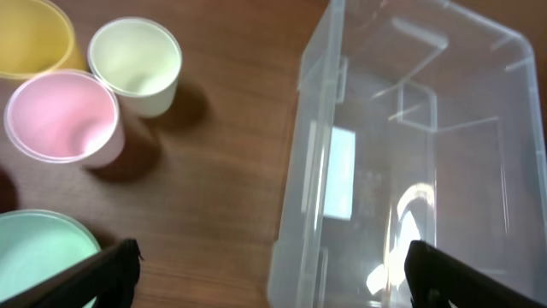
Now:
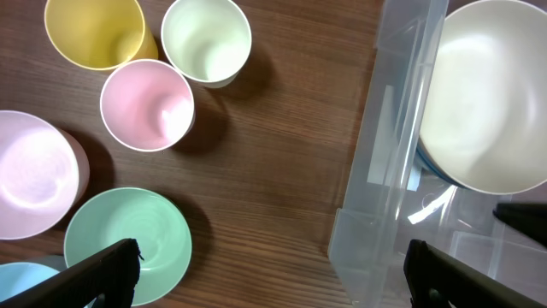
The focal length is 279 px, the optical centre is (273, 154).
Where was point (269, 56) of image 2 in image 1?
[204, 91]
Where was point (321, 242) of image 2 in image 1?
[259, 280]
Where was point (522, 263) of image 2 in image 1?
hidden
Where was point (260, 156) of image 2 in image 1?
[192, 185]
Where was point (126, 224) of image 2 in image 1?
[21, 268]
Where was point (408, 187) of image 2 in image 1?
[343, 215]
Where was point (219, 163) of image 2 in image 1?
[147, 193]
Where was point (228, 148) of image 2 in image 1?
[158, 177]
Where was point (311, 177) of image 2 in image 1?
[246, 206]
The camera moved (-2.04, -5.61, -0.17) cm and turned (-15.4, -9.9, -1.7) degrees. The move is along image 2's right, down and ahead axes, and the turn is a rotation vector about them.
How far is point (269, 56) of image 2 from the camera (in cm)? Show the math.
In image 1: (204, 91)
Lens distortion: small
Without the rotation = (204, 91) rotated by (15.4, 9.9, 1.7) degrees = (252, 6)
Shift in y = 6 − 56 = -50 px
Pixels from centre = 6 − 154 = -148 px
Depth = (focal length × move down − pixels from centre × move ahead) / shift = (279 × (-5.61) − (-148) × (-0.17)) / (-50) = (-1565.19 − 25.16) / (-50) = -1590.35 / (-50) = 31.8 cm
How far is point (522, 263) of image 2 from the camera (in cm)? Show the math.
In image 1: hidden, so can't triangulate
Estimated depth ≈ 38.4 cm
